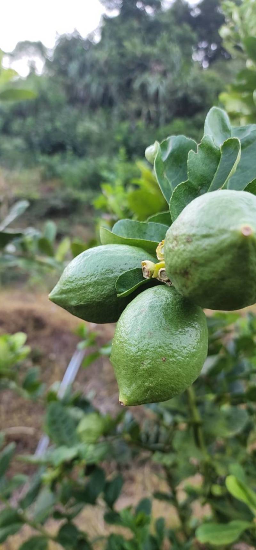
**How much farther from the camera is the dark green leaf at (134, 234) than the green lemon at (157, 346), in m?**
Roughly 0.069 m.

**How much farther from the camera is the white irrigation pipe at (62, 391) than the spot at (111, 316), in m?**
Roughly 0.876 m.

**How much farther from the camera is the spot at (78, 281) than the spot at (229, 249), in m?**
Roughly 0.070 m.

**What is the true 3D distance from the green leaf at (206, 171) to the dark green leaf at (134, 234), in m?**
Roughly 0.067 m.

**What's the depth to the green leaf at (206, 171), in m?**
Roughly 0.263 m.

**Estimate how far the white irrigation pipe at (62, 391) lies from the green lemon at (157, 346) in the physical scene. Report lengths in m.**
Roughly 0.979 m.

